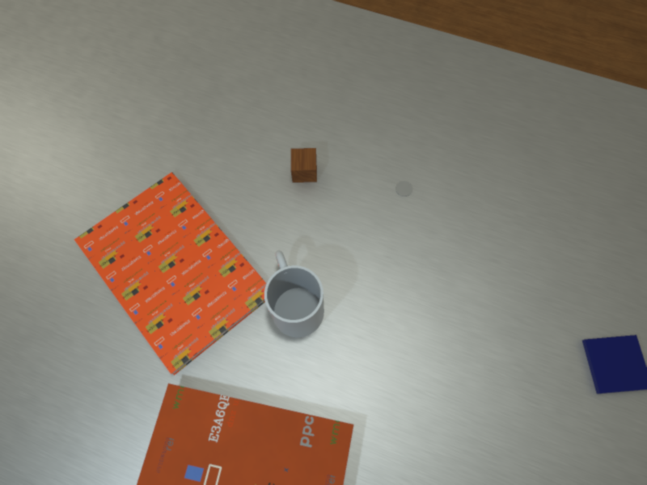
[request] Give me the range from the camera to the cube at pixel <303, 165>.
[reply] approx. 71.8 cm
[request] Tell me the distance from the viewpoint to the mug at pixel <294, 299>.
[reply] approx. 67.9 cm
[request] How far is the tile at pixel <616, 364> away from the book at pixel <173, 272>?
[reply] approx. 59.4 cm
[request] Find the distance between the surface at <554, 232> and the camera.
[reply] approx. 71.5 cm
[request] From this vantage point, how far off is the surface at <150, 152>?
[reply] approx. 77.3 cm
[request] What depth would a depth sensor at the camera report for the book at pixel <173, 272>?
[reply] approx. 68.4 cm
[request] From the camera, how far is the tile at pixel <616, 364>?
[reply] approx. 63.8 cm
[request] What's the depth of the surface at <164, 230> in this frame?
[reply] approx. 70.7 cm
